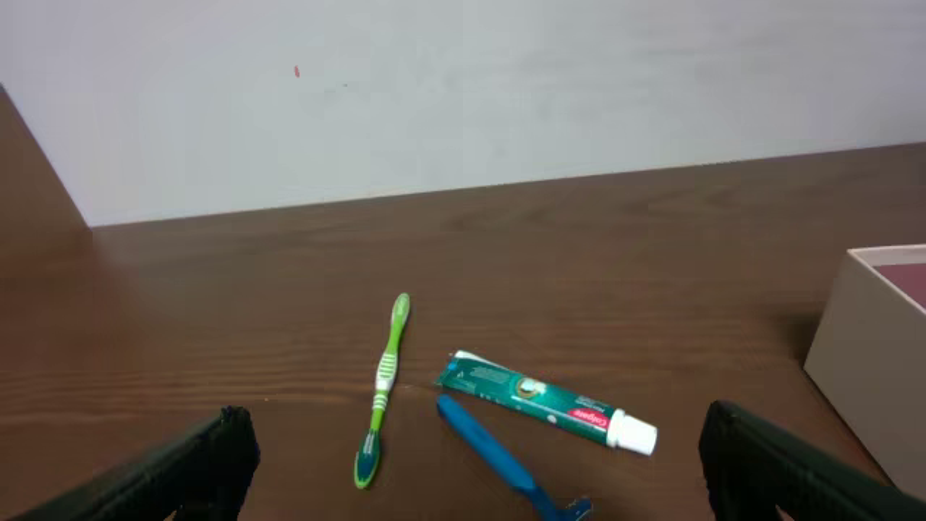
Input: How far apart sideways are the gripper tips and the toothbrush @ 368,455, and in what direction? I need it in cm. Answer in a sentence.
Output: Laterally, the toothbrush @ 368,455 lies away from the gripper tips by 5.7 centimeters to the left.
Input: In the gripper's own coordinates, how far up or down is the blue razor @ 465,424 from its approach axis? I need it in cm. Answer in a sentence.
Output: The up/down offset of the blue razor @ 465,424 from the tool axis, in the end effector's frame, is 13.9 centimeters down.
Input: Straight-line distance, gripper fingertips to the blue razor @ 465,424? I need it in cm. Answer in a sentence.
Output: Measured at the fingertips, my distance to the blue razor @ 465,424 is 19.6 centimeters.
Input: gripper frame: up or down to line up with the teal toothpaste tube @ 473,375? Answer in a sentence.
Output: In the end effector's frame, pointing straight at the teal toothpaste tube @ 473,375 requires the gripper to move down.
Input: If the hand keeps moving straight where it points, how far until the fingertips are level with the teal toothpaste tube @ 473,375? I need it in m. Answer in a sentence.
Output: In the pointing direction, the distance still to close between the jaws and the teal toothpaste tube @ 473,375 is 0.179 meters.
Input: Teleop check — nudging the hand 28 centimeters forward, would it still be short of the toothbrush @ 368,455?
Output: No.
